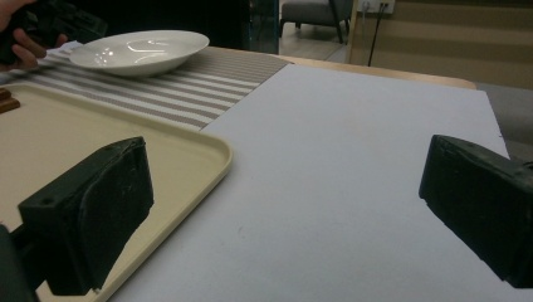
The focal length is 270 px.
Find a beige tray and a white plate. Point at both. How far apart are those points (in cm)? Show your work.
Beige tray: pixel (62, 125), depth ≈ 30.2 cm
White plate: pixel (143, 53), depth ≈ 50.1 cm
Offset across the image ≈ 15.1 cm
Depth offset = 50.1 − 30.2 = 19.9 cm
Total distance = √(offset across the image² + depth offset²) = √(15.1² + 19.9²) = 25.0 cm
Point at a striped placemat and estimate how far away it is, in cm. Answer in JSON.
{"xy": [185, 97], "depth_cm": 36.2}
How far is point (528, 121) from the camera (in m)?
1.694
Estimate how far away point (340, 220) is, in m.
0.192
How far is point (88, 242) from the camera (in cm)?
6.0
